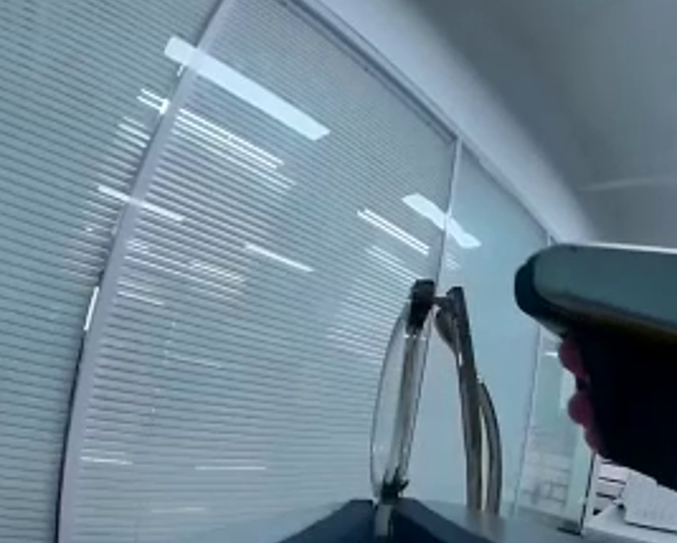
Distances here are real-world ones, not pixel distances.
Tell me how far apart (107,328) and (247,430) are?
418 mm

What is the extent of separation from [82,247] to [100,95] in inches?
13.51

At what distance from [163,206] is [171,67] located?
1.175 ft

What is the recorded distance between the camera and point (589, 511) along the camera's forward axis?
260.1 centimetres

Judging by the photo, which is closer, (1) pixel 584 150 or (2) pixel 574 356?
(2) pixel 574 356

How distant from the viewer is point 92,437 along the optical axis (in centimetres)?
69.9

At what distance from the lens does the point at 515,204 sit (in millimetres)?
1951

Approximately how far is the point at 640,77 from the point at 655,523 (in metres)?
2.664

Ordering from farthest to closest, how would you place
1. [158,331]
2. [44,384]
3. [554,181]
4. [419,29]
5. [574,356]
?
[554,181] > [419,29] > [158,331] > [44,384] > [574,356]

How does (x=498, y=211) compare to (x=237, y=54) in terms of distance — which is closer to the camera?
(x=237, y=54)

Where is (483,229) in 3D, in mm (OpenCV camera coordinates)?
(664, -203, 1693)

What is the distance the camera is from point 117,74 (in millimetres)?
796

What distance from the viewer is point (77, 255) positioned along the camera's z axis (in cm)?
73.0

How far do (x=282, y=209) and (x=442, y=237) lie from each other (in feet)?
2.350

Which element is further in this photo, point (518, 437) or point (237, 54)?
point (518, 437)

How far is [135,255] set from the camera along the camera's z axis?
0.805 meters

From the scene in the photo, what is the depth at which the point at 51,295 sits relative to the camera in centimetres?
69.0

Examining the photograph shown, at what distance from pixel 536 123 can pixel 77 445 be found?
2721mm

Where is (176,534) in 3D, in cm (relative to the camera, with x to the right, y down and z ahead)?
(-40.6, 61.6, 76.7)

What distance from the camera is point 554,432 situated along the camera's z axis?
214.2 cm

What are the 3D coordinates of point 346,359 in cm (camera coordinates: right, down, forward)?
(2.1, 26.6, 114.1)

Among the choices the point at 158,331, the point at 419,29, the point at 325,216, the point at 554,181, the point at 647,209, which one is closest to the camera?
the point at 158,331

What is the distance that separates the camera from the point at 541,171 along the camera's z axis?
220.8cm
